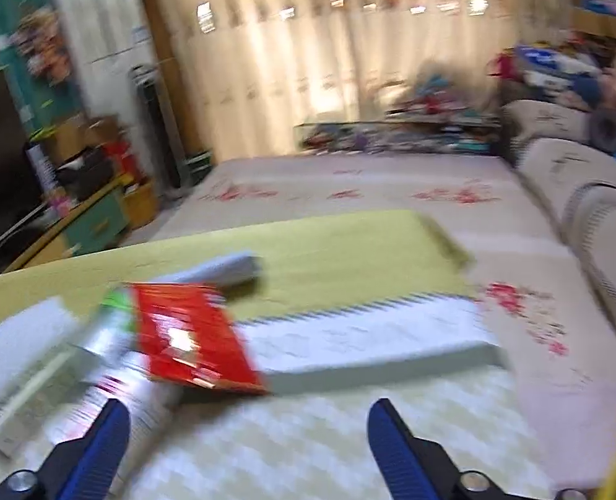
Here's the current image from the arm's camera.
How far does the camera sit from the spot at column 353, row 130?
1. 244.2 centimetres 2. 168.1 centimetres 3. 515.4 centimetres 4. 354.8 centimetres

1

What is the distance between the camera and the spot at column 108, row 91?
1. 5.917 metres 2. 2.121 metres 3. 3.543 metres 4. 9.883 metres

2

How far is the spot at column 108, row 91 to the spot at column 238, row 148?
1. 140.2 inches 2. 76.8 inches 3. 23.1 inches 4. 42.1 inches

4

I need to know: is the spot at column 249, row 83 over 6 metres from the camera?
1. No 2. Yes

1

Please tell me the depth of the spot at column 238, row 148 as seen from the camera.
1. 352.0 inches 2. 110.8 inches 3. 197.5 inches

2

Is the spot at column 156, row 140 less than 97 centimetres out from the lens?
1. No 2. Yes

1

